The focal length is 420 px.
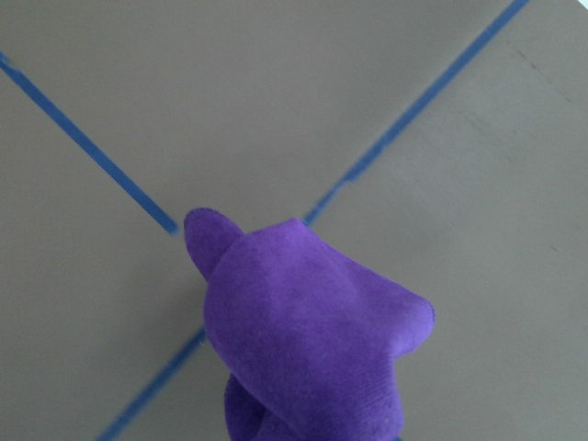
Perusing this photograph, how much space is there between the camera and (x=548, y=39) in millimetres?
382

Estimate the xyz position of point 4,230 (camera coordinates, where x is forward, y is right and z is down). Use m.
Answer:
(0.339, -0.233, 0.009)

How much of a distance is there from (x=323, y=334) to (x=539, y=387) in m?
0.287

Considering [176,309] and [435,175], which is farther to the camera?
[435,175]

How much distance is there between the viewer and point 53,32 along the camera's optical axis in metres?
0.354

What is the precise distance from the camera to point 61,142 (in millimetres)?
348

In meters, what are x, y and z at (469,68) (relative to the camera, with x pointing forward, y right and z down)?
(0.374, 0.153, -0.133)

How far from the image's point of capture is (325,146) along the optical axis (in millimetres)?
361

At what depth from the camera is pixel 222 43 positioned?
14.27 inches

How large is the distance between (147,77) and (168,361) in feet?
0.768

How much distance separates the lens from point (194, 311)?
1.127ft

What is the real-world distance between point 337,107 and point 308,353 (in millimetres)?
254

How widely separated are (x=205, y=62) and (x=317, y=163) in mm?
128

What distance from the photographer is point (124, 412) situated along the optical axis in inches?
13.14

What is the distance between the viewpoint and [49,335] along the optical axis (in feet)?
1.099

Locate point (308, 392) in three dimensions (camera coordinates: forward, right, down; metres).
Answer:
(0.151, 0.005, 0.062)

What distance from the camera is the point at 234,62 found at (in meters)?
0.362

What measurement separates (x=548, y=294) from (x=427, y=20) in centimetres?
26.0

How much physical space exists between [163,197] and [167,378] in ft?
0.474
